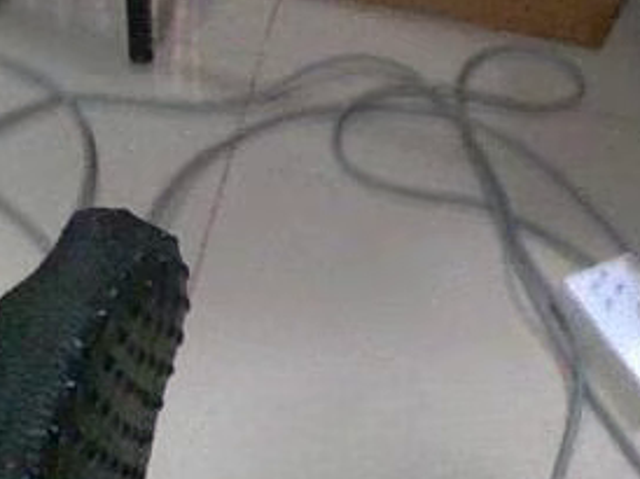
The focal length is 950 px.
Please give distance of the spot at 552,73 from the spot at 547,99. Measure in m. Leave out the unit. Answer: 0.046
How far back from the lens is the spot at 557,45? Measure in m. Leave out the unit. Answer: 1.091
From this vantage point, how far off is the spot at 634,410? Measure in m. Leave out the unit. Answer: 0.806
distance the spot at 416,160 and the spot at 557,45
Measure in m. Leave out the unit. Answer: 0.264
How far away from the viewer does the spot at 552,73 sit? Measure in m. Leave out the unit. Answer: 1.062
